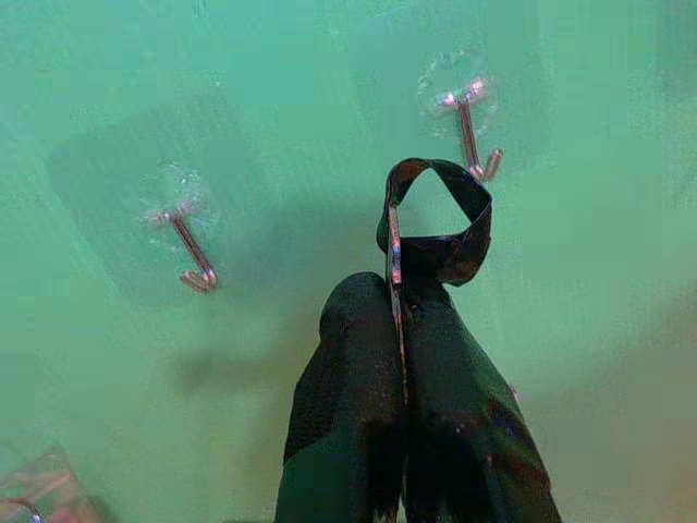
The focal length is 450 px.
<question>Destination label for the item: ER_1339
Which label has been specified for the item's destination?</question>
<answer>The label is ER_1339.</answer>
<question>quick q: the spot at 498,178 under 30 cm from the cam? (yes/no)</question>
<answer>yes</answer>
<question>Say the depth of the small metal hook at 468,126. (Unit: centimetres) Answer in a sentence.</question>
<answer>In camera coordinates, the small metal hook at 468,126 has a depth of 13.6 cm.</answer>
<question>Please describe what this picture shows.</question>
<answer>A dark two-fingered gripper holds a thin item with a dark loop in front of a green surface, on which two metal hooks are mounted with clear adhesive pads.</answer>
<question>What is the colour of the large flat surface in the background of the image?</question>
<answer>The background surface is green.</answer>
<question>Estimate the camera's range to the spot at 147,231. (Unit: centimetres) Answer in a sentence.</question>
<answer>The depth of the spot at 147,231 is 13.2 cm.</answer>
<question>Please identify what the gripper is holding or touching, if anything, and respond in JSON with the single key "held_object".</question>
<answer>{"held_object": "thin item with a dark loop"}</answer>
